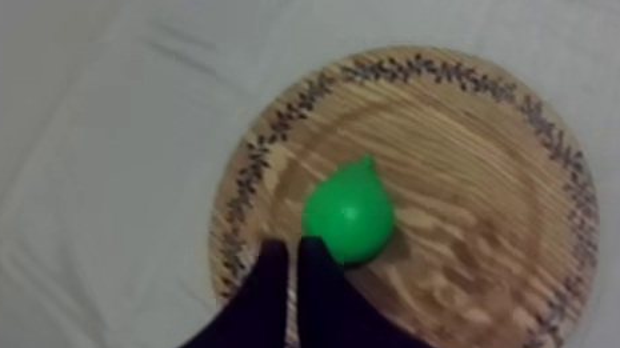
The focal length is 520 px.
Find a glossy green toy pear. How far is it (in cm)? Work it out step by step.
Location: (350, 214)
Edge pixels: (329, 177), (366, 260)
Size in pixels = sqrt((366 - 329)^2 + (260 - 177)^2) = 91 px
True size: about 7.2 cm
Distance = focal length * true size / size in pixels = 520 * 7.2 / 91 = 41.1 cm
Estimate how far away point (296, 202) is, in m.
0.454
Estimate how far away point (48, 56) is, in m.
0.530
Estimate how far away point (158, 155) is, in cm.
51.9
